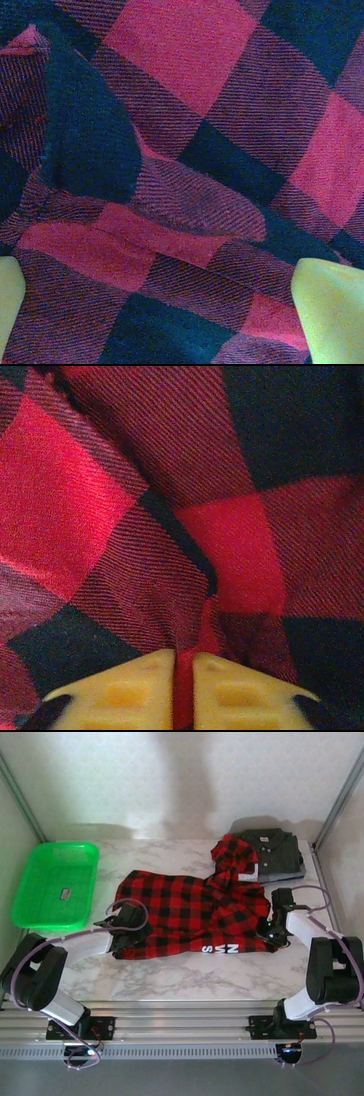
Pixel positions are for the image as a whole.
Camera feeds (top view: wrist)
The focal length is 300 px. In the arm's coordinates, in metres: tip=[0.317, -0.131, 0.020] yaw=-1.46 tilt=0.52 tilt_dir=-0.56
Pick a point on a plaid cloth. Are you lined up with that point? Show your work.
Plaid cloth: at (199, 151)
Where the gripper would land: (151, 268)
Error right in the image ≈ 0.018 m
Error up in the image ≈ 0.038 m
Image right, in the arm's axes = (cos(yaw), sin(yaw)) = (cos(-1.46), sin(-1.46)) = (0.111, -0.994)
Image up, in the arm's axes = (-sin(yaw), cos(yaw)) = (0.994, 0.111)
Move = error right × image right + error up × image up = 0.018 × (0.111, -0.994) + 0.038 × (0.994, 0.111) = (0.040, -0.014) m
Target = tip + move = (0.317, -0.131) + (0.040, -0.014) = (0.357, -0.145) m
Length of the move = √(0.040² + (-0.014)²) = 0.042 m
Lined up (within 0.02 m)? 0.042 ≥ 0.02, so no
